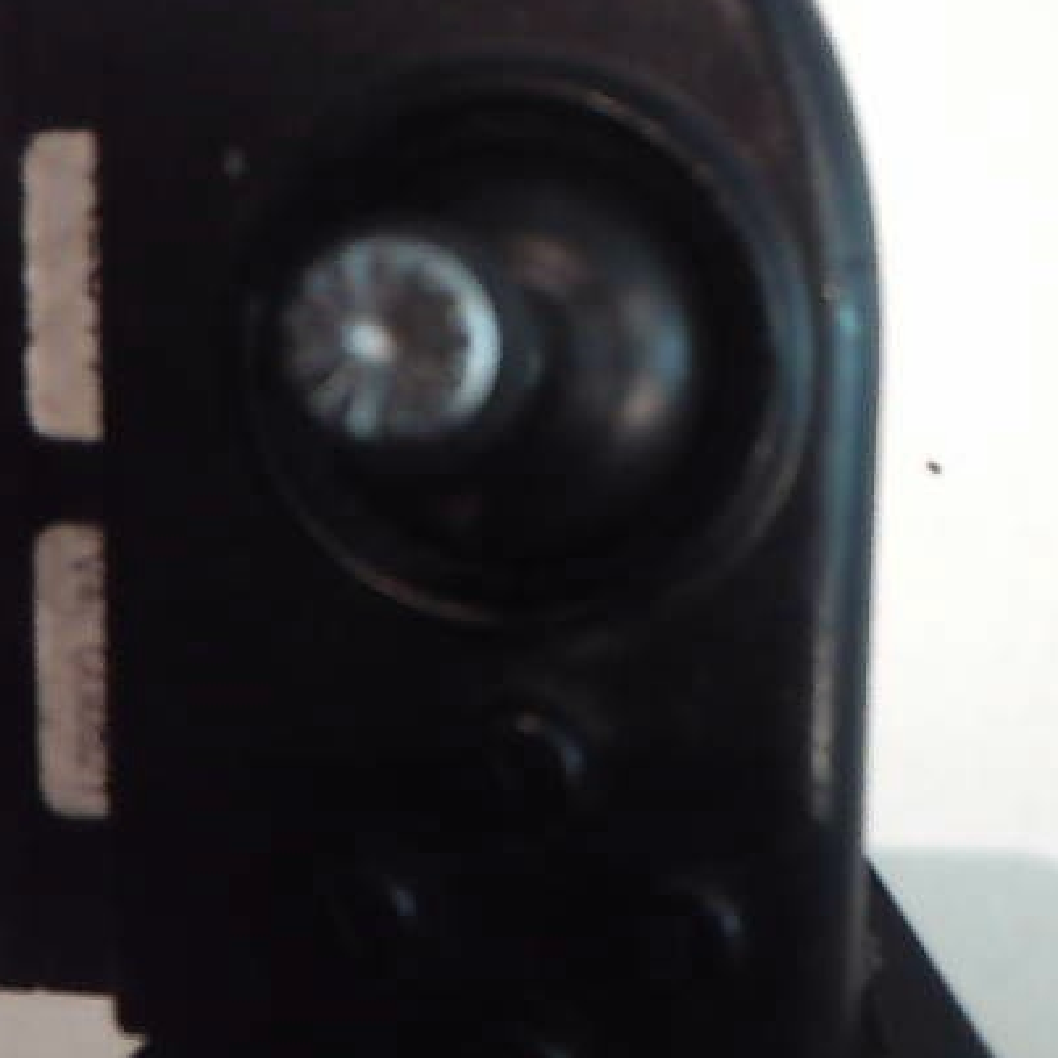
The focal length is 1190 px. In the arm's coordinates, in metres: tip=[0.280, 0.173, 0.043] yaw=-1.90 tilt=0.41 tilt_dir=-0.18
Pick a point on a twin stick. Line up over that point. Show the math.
Twin stick: at (388, 348)
Where the gripper would land: (595, 914)
Error right in the picture ≈ -0.009 m
Error up in the picture ≈ 0.047 m
Picture right, in the arm's axes = (cos(yaw), sin(yaw)) = (cos(-1.90), sin(-1.90)) = (-0.323, -0.946)
Picture up, in the arm's axes = (-sin(yaw), cos(yaw)) = (0.946, -0.323)
Move = error right × picture right + error up × picture up = -0.009 × (-0.323, -0.946) + 0.047 × (0.946, -0.323) = (0.047, -0.007) m
New position = tip + move = (0.280, 0.173) + (0.047, -0.007) = (0.327, 0.166) m
Length of the move = √(0.047² + (-0.007)²) = 0.048 m
Lined up before moving (within 0.02 m)? 0.048 ≥ 0.02, so no
